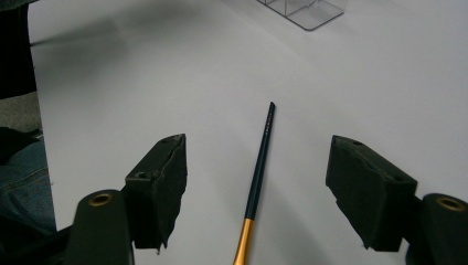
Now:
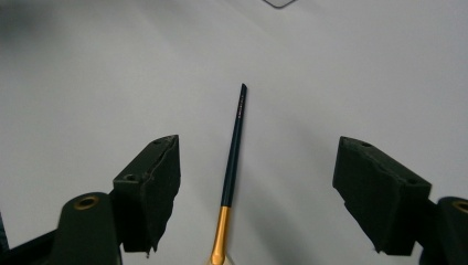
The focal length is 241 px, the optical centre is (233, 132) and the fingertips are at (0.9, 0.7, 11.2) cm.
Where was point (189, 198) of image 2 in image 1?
[217, 208]
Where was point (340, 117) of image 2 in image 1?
[361, 128]
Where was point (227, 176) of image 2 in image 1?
[252, 189]
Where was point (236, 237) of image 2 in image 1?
[258, 251]
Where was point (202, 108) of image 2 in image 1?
[232, 124]
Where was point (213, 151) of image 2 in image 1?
[240, 165]
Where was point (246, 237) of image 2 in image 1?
[267, 250]
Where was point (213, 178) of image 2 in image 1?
[239, 190]
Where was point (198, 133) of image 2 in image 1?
[227, 147]
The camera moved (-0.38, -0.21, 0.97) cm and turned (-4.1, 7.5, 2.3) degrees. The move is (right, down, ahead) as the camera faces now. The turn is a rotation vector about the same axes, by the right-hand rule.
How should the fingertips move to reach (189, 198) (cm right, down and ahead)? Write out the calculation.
In image 1: (217, 208)
Lens distortion: small
With the camera's turn undone = (217, 208) rotated by (4.1, -7.5, -2.3) degrees = (188, 192)
Shift in y = 192 - 198 = -6 px, too small to triangulate
Estimated depth ~ 17.2 cm
Right of the camera = (x - centre x) * depth / focal length = (189 - 233) * 17.2 / 241 = -3.1 cm
Down from the camera = (y - centre y) * depth / focal length = (198 - 132) * 17.2 / 241 = 4.7 cm
Offset = (right, down, depth) - fingertips = (-3.1, 4.7, 17.2) - (0.9, 0.7, 11.2) = (-4.0, 4.0, 6.0) cm
Between the fingers? no
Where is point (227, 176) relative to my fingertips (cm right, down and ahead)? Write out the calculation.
In image 1: (252, 189)
Lens distortion: small
With the camera's turn undone = (252, 189) rotated by (4.1, -7.5, -2.3) degrees = (222, 171)
Shift in x = 222 - 227 = -5 px, too small to triangulate
Estimated depth ~ 17.4 cm
Right of the camera = (x - centre x) * depth / focal length = (227 - 233) * 17.4 / 241 = -0.4 cm
Down from the camera = (y - centre y) * depth / focal length = (176 - 132) * 17.4 / 241 = 3.2 cm
Offset = (right, down, depth) - fingertips = (-0.4, 3.2, 17.4) - (0.9, 0.7, 11.2) = (-1.3, 2.5, 6.2) cm
Between the fingers? no
